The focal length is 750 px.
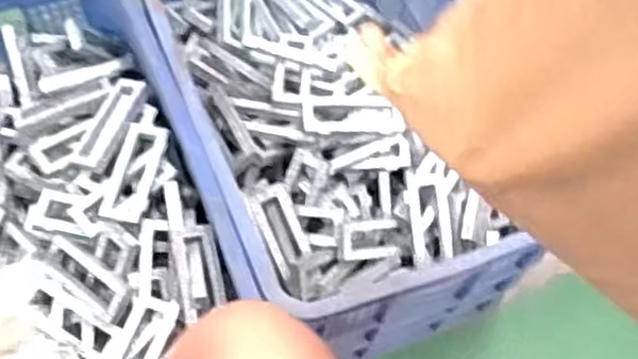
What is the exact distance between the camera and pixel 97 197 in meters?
0.787

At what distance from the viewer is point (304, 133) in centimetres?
84.3

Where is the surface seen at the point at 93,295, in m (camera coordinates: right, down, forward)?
(-0.235, 0.120, 0.778)

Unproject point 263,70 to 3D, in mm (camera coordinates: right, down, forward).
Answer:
(-67, -130, 901)

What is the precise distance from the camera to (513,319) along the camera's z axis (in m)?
1.005

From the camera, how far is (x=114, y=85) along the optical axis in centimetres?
84.4

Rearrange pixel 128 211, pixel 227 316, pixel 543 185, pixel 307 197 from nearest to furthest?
1. pixel 543 185
2. pixel 227 316
3. pixel 128 211
4. pixel 307 197

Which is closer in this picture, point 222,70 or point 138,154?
point 138,154

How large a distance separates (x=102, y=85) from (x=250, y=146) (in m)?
0.183

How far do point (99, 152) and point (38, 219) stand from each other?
98mm

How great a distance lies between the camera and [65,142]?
824 millimetres

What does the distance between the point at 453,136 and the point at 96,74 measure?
603 millimetres

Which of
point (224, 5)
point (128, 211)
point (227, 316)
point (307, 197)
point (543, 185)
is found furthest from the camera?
point (224, 5)

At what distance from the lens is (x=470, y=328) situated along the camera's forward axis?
1010 mm

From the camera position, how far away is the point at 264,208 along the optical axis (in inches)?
31.86

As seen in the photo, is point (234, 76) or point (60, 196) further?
point (234, 76)

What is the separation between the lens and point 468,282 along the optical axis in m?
0.844

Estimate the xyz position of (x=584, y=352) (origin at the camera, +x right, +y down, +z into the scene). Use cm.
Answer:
(34.3, 22.3, 97.6)

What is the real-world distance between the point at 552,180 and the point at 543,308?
725 millimetres

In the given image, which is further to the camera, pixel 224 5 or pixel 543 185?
pixel 224 5

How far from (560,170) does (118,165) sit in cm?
57.7

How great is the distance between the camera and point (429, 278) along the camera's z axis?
747 millimetres

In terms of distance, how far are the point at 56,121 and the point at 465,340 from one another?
58.9 cm
